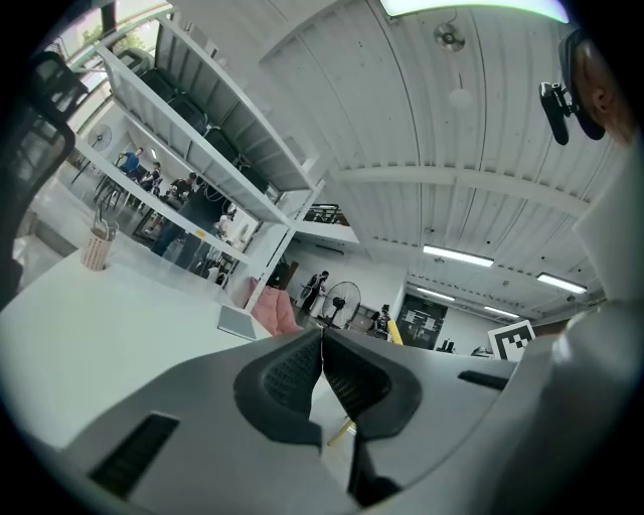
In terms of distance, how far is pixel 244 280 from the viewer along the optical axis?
1531 millimetres

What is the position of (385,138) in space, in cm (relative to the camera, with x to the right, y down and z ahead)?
(79.9, -146.9, 155.8)

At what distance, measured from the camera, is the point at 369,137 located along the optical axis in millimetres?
1652

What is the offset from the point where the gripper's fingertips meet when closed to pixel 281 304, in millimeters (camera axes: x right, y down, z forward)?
(-544, 593, 1807)

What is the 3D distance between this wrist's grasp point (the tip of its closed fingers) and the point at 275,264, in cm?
121.4

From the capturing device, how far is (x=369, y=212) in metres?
3.13

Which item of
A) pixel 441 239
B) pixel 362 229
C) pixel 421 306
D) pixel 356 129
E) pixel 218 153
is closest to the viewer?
pixel 218 153

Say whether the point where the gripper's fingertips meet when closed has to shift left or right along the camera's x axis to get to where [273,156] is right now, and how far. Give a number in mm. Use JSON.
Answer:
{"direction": "left", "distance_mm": 448}

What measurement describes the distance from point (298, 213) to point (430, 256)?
3423 mm

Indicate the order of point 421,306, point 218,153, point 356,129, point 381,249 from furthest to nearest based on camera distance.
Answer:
1. point 421,306
2. point 381,249
3. point 356,129
4. point 218,153

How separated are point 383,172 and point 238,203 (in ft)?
6.26

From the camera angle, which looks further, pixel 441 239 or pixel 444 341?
pixel 444 341

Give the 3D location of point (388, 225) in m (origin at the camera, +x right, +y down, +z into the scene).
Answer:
(1.488, -0.657, 3.214)

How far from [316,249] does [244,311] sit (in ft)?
16.84

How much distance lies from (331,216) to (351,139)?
396.7cm

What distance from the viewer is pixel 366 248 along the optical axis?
166.66 inches

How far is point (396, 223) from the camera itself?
3.01 meters

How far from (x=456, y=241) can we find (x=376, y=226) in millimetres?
1746

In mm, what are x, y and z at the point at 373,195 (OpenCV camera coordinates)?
(948, -1095, 2619)

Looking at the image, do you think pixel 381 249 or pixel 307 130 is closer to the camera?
pixel 307 130

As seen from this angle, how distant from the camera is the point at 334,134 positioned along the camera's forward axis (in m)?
1.83

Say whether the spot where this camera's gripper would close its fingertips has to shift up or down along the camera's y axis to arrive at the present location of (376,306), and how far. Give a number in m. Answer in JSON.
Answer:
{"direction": "down", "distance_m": 1.436}

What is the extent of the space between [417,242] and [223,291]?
12.266 feet

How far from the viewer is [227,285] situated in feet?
4.95

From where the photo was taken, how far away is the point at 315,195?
1456mm

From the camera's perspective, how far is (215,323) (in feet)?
1.58

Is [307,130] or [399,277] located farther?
[399,277]
